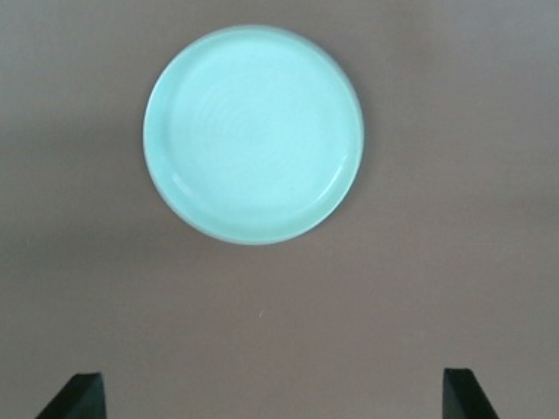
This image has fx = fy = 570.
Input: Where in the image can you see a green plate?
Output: <252, 134>
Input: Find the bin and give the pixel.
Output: I can't see the bin here.
